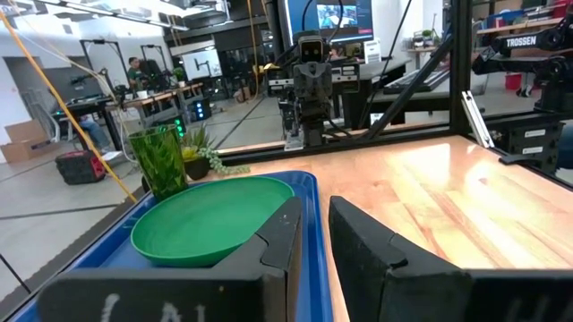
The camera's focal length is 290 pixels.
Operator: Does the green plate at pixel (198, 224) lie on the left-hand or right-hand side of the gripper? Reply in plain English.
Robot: For the green plate, it's left.
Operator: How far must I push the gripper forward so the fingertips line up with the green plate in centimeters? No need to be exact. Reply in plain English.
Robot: The green plate: 32 centimeters.
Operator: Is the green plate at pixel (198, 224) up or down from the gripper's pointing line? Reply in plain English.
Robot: Move down.
